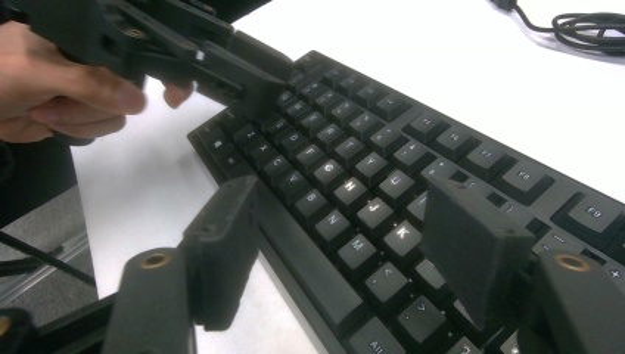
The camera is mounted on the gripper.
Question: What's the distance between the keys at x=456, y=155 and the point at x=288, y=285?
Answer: 10.4 centimetres

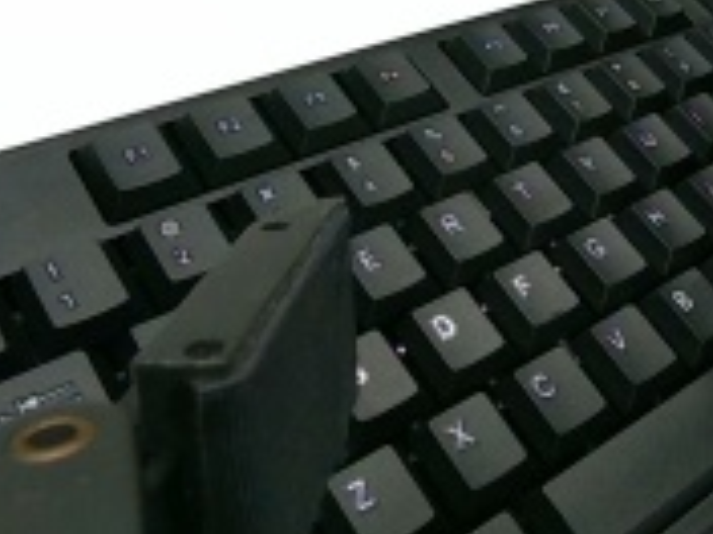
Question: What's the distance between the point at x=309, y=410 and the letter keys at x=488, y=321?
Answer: 7.3 centimetres

